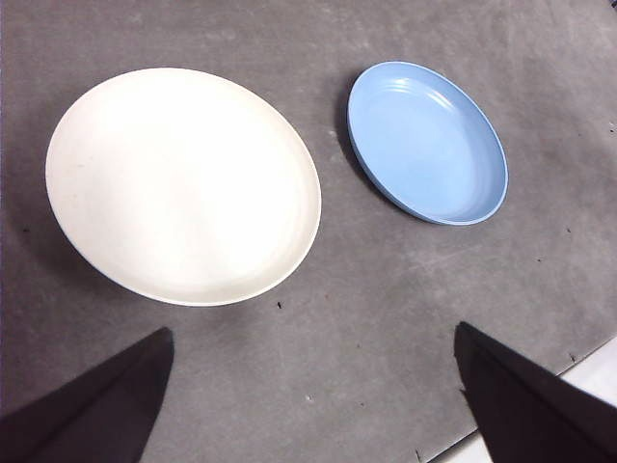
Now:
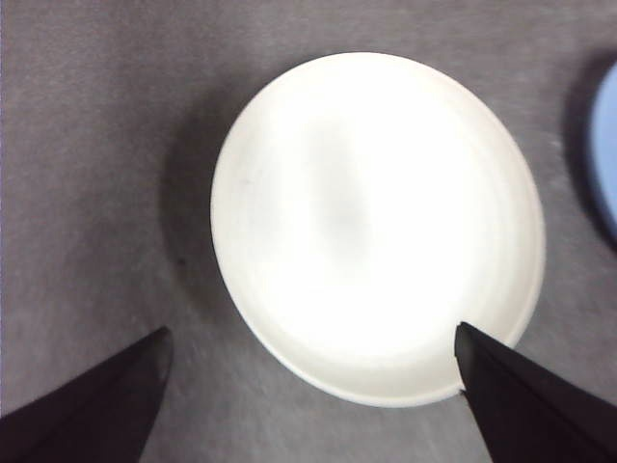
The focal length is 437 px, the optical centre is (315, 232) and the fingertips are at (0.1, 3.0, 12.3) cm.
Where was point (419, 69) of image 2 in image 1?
[221, 83]
